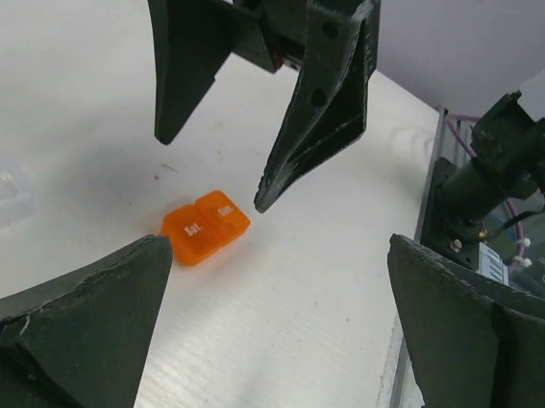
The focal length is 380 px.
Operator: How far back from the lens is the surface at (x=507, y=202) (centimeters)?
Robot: 45.5 cm
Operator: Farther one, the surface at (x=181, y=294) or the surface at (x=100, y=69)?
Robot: The surface at (x=100, y=69)
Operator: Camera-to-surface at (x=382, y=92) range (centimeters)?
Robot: 61.5 cm
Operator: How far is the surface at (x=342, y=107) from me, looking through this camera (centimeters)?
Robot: 20.0 cm
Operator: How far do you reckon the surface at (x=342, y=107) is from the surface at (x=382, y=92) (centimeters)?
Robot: 45.8 cm
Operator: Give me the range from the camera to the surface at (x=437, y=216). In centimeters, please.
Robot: 43.8 cm
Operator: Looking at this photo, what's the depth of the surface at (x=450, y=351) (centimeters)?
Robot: 9.3 cm
